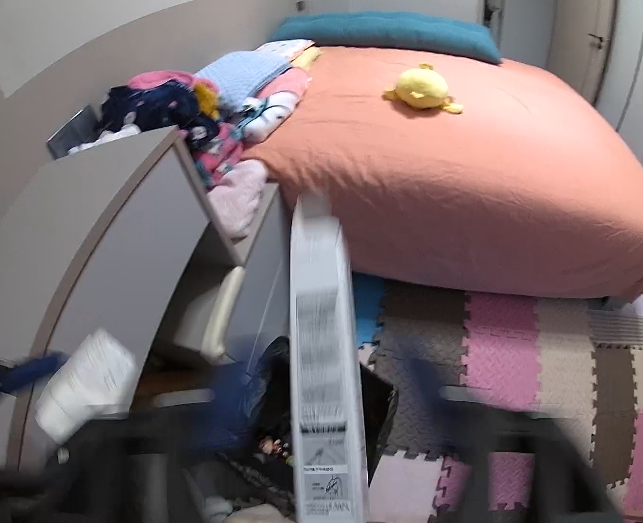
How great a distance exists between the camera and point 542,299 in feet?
2.846

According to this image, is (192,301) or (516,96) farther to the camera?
(516,96)

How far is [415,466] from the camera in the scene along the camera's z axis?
0.643 meters

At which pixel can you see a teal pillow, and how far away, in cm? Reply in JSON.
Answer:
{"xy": [384, 34], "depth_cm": 130.3}

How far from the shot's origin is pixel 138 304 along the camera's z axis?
31.5 centimetres

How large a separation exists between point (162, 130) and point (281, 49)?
1206mm

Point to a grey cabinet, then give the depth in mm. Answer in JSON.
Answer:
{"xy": [79, 230], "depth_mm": 234}

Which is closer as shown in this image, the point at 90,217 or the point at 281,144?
the point at 90,217

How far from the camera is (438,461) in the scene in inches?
25.24

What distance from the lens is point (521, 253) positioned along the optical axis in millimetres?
711

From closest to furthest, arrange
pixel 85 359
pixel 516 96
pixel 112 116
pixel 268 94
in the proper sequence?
pixel 85 359
pixel 112 116
pixel 268 94
pixel 516 96

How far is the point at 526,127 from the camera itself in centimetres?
76.5

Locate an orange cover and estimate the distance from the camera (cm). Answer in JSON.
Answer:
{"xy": [470, 173], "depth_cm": 65.1}

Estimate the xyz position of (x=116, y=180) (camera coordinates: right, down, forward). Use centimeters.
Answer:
(-24.3, -9.6, 27.7)

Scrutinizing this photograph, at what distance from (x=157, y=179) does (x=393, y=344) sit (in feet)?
2.602

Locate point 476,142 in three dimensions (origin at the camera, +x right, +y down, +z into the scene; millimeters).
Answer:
(445, -346, 716)

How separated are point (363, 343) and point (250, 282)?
1.451ft

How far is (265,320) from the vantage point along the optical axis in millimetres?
751

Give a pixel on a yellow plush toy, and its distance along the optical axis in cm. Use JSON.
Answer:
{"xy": [423, 87], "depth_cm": 78.0}

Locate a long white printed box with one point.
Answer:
(327,373)

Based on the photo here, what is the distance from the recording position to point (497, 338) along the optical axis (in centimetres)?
82.7

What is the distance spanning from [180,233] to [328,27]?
167.2 centimetres
